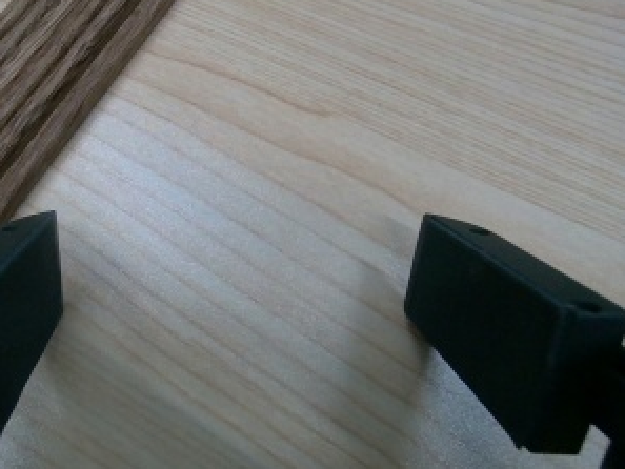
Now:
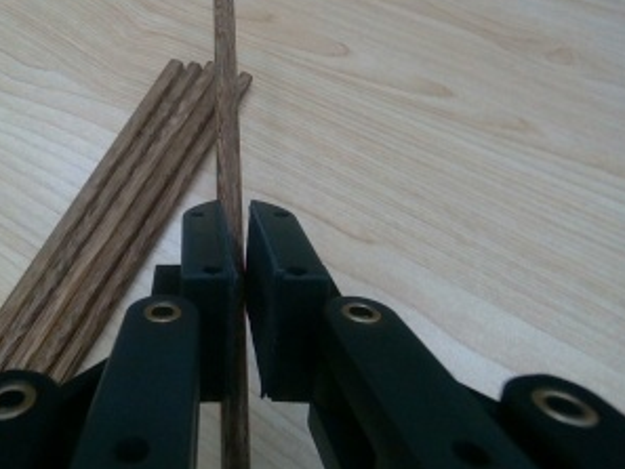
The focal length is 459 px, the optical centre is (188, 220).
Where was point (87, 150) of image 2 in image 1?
out of view
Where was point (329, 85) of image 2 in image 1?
out of view
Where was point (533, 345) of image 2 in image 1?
[536, 229]
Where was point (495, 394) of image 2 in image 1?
hidden
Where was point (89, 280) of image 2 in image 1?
out of view
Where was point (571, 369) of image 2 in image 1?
[587, 255]
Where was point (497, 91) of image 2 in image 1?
out of view
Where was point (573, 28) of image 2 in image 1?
out of view
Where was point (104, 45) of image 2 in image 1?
out of view
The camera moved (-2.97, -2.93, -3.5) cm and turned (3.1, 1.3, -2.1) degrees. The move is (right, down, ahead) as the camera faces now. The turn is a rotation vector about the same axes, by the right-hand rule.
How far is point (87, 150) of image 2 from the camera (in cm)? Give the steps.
Same point in image 1: out of view, so can't triangulate
Estimated depth ≈ 18.2 cm
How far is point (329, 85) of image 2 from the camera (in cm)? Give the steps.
Same point in image 1: out of view, so can't triangulate
Estimated depth ≈ 20.7 cm
